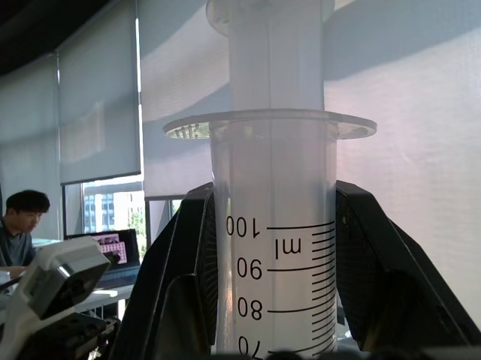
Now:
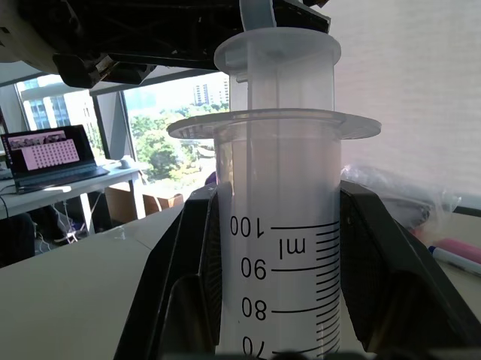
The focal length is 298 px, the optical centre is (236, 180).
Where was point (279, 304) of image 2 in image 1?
moved
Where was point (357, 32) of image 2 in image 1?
[385, 181]
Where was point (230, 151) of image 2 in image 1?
moved
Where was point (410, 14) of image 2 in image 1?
[431, 173]
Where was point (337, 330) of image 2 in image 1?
on the gripper
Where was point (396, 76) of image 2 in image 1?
[425, 223]
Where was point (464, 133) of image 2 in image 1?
out of view
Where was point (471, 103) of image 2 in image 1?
out of view
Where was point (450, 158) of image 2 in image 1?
out of view
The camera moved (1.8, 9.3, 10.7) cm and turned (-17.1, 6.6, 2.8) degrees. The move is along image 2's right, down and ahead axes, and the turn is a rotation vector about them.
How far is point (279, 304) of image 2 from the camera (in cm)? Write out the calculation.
Same point in image 1: it moved, so can't triangulate
Depth ≈ 7.7 cm
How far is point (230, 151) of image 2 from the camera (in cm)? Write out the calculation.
Same point in image 1: it moved, so can't triangulate
Depth ≈ 8.3 cm
